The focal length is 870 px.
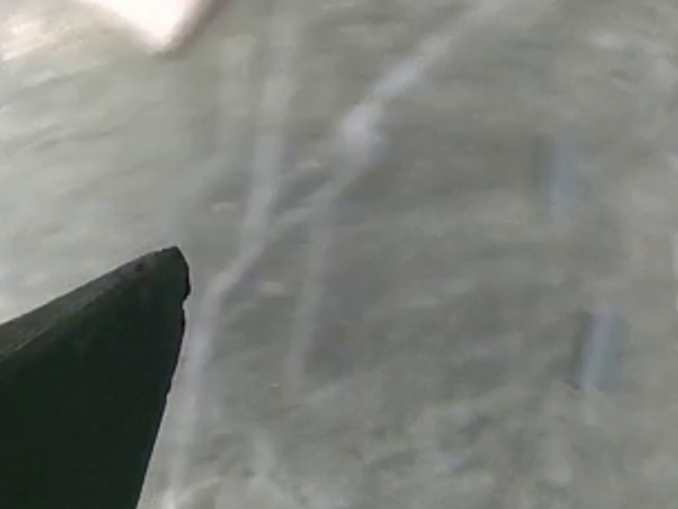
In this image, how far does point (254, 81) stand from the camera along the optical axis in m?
0.267

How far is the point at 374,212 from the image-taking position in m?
0.279

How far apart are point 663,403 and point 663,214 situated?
2.72 inches

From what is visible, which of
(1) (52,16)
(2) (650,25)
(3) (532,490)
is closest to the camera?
(1) (52,16)

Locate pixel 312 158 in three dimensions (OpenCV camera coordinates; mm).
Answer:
(-8, -30, 273)

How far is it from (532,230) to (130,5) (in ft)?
0.471

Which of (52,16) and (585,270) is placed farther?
(585,270)

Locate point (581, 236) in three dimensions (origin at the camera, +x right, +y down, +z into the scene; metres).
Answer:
(0.083, -0.006, 0.293)

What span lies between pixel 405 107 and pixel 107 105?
89mm

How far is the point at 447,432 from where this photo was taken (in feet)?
0.970

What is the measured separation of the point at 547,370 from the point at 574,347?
12mm

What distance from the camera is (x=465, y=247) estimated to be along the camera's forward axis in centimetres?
28.7

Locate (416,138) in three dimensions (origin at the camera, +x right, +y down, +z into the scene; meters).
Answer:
(0.025, -0.037, 0.278)

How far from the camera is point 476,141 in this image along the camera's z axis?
11.07 inches

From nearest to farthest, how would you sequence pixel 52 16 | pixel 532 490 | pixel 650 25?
1. pixel 52 16
2. pixel 650 25
3. pixel 532 490

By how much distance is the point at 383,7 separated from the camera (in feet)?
0.884

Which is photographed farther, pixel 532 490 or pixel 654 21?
pixel 532 490

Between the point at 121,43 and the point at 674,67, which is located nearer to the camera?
the point at 121,43

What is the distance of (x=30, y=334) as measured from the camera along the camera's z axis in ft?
0.367

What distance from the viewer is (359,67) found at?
0.271m

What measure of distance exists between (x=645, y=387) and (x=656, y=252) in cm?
4.9

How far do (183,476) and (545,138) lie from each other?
0.157 metres

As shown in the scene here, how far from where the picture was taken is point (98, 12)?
25.7cm
